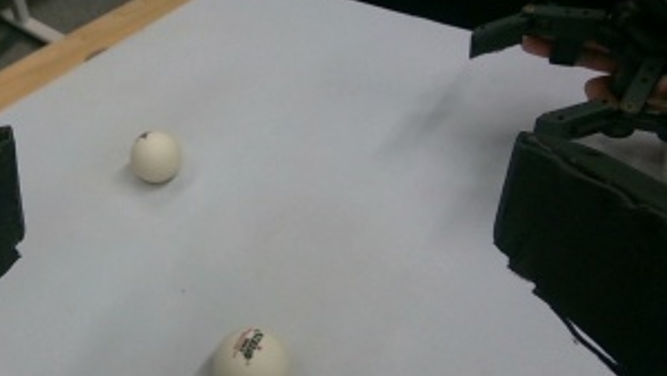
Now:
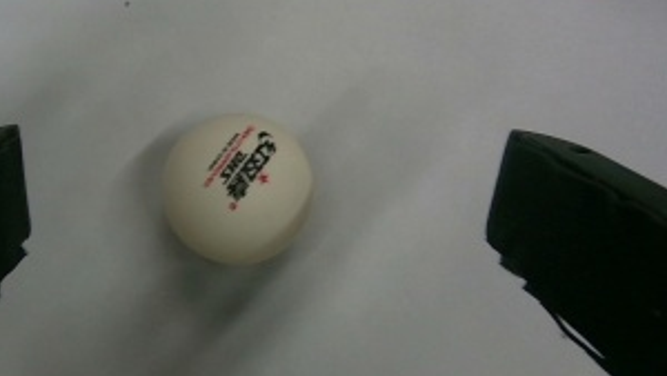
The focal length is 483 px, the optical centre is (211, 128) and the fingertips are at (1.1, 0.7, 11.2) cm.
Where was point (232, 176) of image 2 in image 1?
[245, 349]
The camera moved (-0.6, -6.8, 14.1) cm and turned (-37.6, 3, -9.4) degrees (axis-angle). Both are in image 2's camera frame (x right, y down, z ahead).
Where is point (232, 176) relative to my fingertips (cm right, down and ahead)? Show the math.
Same point in image 1: (245, 349)
Lens distortion: small
With the camera's turn undone = (245, 349) rotated by (37.6, -3, 9.4) degrees = (209, 18)
Shift in y = 18 - 176 = -158 px
Pixels from centre = 18 - 128 = -110 px
Depth = (focal length * move down - pixels from centre * move ahead) / shift = (483 * (-6.8) - (-110) * 14.1) / (-158) = (-3284.4 - (-1551)) / (-158) = -1733.4 / (-158) = 11.0 cm
Right of the camera = (x - centre x) * depth / focal length = (232 - 211) * 11.0 / 483 = 0.5 cm
Down from the camera = (y - centre y) * depth / focal length = (176 - 128) * 11.0 / 483 = 1.1 cm
Offset = (right, down, depth) - fingertips = (0.5, 1.1, 11.0) - (1.1, 0.7, 11.2) = (-0.6, 0.4, -0.2) cm
If I closed now, would that point be between the fingertips? yes
